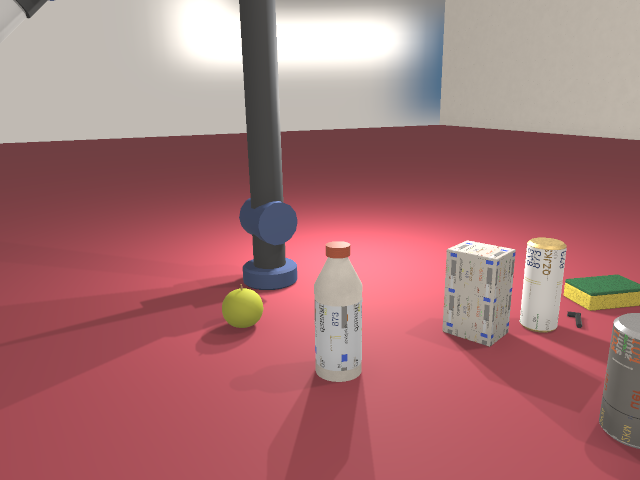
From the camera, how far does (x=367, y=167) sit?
99.58 inches

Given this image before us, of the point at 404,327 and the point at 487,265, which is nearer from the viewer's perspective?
the point at 487,265

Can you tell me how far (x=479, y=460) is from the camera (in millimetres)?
505

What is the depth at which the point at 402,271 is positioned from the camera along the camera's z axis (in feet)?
3.426

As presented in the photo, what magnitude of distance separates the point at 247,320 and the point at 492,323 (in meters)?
0.353

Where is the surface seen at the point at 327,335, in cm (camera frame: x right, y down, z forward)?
(0.9, 11.7, 63.4)

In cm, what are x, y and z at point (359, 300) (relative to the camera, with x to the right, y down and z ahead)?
(4.8, 7.4, 63.3)

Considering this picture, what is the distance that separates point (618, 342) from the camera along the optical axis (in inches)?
20.16

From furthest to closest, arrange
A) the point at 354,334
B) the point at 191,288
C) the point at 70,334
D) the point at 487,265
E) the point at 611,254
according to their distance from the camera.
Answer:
the point at 611,254, the point at 191,288, the point at 70,334, the point at 487,265, the point at 354,334

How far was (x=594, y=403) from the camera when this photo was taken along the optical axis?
0.594 metres

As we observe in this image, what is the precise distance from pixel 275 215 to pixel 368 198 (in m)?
0.893

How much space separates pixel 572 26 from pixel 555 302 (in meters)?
4.127

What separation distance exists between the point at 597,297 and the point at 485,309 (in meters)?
0.247

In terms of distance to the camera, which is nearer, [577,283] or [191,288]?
[577,283]

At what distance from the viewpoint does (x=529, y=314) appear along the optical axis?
77.0cm

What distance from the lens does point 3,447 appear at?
1.753 ft

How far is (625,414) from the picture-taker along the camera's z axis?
0.514 m
